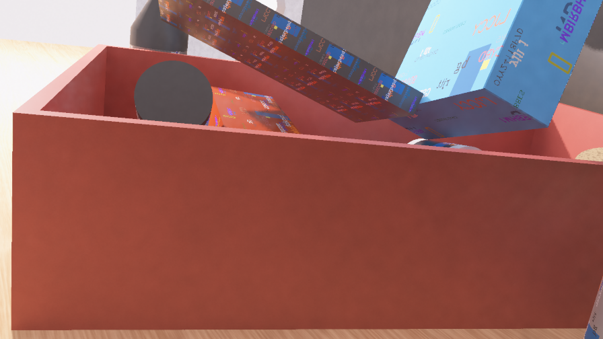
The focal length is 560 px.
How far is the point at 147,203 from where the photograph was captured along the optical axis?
302mm

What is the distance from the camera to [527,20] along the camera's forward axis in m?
0.405

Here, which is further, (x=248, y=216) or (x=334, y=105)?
(x=334, y=105)

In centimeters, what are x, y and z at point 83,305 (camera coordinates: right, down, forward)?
(-12.0, 7.5, 31.0)

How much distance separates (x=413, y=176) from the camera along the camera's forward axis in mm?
334

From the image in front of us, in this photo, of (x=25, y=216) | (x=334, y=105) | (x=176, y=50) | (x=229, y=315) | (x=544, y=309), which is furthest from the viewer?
(x=176, y=50)

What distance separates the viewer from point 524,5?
1.325 feet

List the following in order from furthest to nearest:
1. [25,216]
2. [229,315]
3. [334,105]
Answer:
[334,105] → [229,315] → [25,216]

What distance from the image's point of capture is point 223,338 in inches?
12.82

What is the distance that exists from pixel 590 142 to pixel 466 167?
1.450ft

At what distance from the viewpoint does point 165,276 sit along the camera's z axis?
31.6cm

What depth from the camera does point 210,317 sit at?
33.0cm

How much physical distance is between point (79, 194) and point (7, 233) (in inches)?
6.49

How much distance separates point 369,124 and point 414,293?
40.5cm

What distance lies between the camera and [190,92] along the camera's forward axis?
0.430 m

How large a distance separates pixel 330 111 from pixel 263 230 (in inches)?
16.49

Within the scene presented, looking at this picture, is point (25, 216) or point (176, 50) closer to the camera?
point (25, 216)

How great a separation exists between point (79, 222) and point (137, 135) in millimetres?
56

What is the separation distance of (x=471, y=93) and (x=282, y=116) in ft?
0.643

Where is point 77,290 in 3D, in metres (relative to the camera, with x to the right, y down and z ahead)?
(-0.122, 0.066, 0.307)

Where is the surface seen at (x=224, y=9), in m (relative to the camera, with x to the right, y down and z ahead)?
(-0.062, -0.129, 0.454)

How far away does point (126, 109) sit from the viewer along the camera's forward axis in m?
0.663
